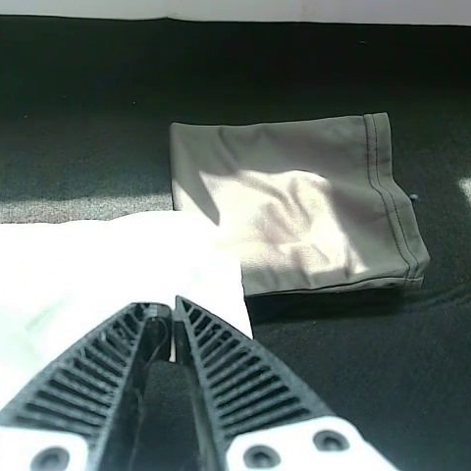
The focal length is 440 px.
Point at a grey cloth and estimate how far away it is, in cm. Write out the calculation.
Position in the image: (303, 200)
Edges: (193, 210), (409, 200)
Apparent span = √((409 − 193)² + (210 − 200)²) = 216 px
Real span ≈ 15.8 cm
Depth = focal length × real span / apparent span = 440 × 15.8 / 216 = 32.2 cm
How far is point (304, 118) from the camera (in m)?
0.40
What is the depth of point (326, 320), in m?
0.32
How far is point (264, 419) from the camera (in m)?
0.09
